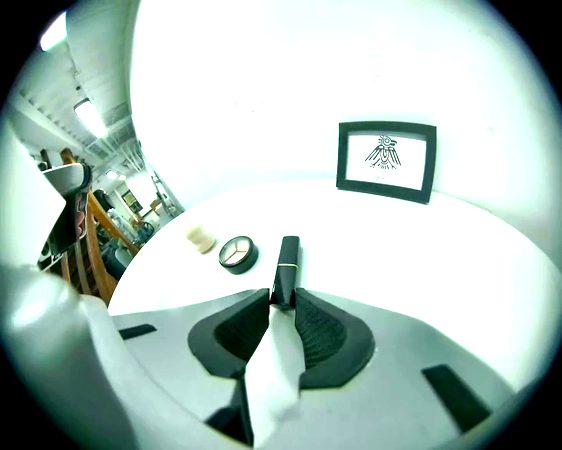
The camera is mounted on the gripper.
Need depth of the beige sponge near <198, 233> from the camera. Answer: roughly 0.181 m
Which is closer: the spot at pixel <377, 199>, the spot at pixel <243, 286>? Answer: the spot at pixel <243, 286>
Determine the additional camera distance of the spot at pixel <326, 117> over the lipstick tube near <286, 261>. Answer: roughly 0.052 m
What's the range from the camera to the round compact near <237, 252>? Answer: roughly 0.156 m
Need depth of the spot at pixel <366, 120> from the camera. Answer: roughly 0.153 m
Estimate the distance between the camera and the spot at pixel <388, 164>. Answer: roughly 0.159 m
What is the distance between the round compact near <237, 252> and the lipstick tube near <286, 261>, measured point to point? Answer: roughly 0.062 m
